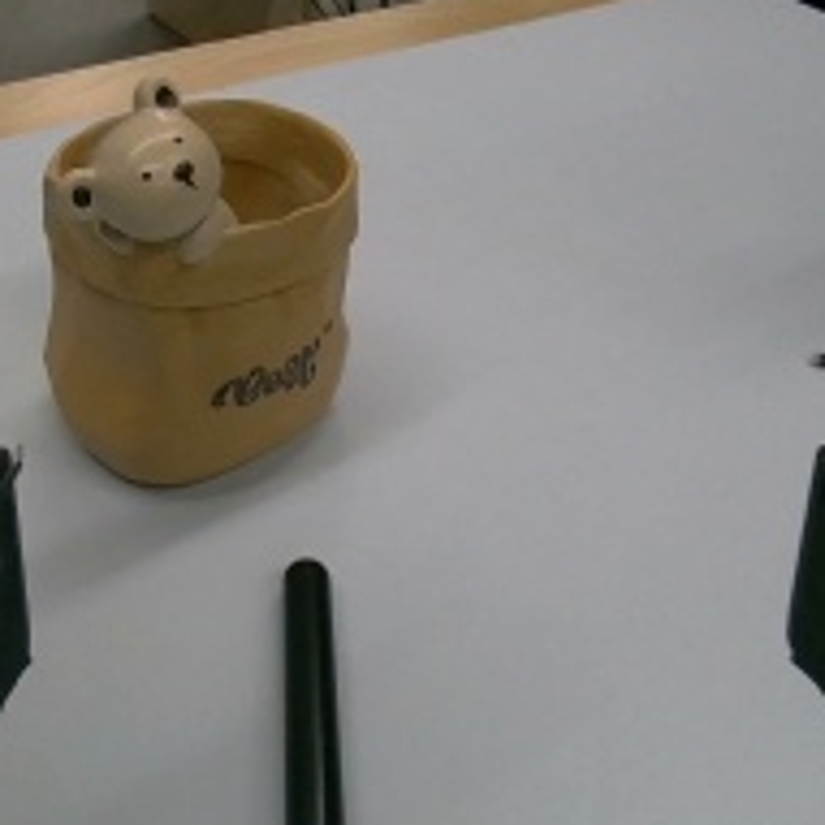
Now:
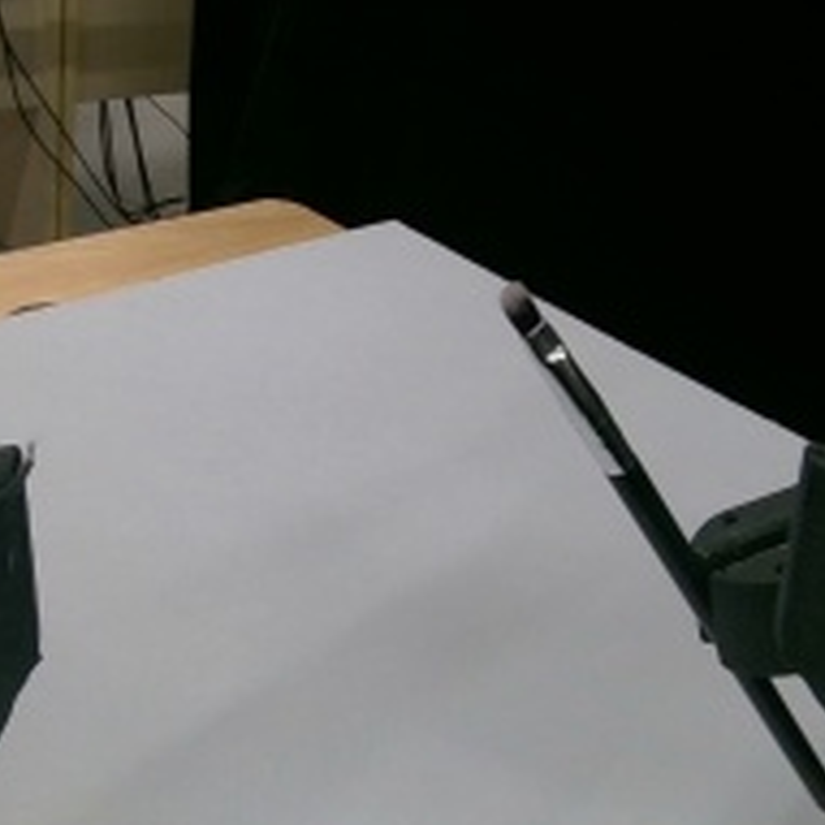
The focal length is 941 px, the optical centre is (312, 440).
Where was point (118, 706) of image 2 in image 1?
[591, 316]
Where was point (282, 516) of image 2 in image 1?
[691, 200]
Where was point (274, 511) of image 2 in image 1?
[682, 196]
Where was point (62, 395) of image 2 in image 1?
[470, 107]
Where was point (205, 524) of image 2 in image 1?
[624, 202]
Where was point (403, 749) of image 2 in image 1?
out of view
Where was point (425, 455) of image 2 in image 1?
[811, 162]
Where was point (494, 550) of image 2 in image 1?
out of view
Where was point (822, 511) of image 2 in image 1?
on the gripper
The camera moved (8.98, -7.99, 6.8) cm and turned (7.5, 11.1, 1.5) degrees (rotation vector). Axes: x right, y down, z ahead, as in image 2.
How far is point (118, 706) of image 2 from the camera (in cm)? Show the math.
In image 1: (591, 316)
Lens distortion: small
Corrected for the turn = (591, 316) rotated by (-7.5, -11.1, -1.5) degrees = (398, 438)
Disparity in x = 398 - 118 = 280 px
Pixels from centre = 398 - 312 = 86 px
Depth = (focal length × move right - pixels from centre × move ahead) / disparity = (941 × 8.98 - 86 × 6.8) / 280 = (8450.18 - 584.8) / 280 = 7865.38 / 280 = 28.1 cm
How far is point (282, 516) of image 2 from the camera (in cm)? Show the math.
In image 1: (691, 200)
Lens distortion: small
Corrected for the turn = (691, 200) rotated by (-7.5, -11.1, -1.5) degrees = (481, 331)
Disparity in x = 481 - 282 = 199 px
Pixels from centre = 481 - 312 = 169 px
Depth = (focal length × move right - pixels from centre × move ahead) / disparity = (941 × 8.98 - 169 × 6.8) / 199 = (8450.18 - 1149.2) / 199 = 7300.98 / 199 = 36.7 cm
